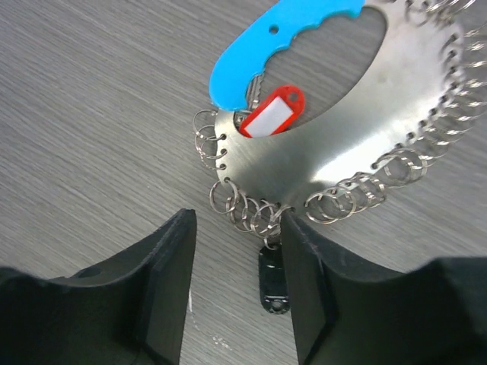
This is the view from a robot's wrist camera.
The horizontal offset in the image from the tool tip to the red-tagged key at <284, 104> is 1.2 in right.
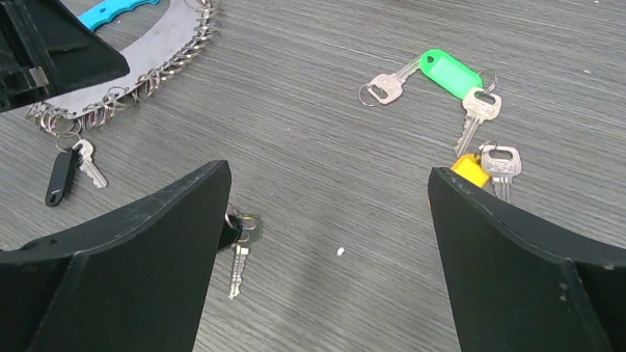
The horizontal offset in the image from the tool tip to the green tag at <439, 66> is 3.1 in right.
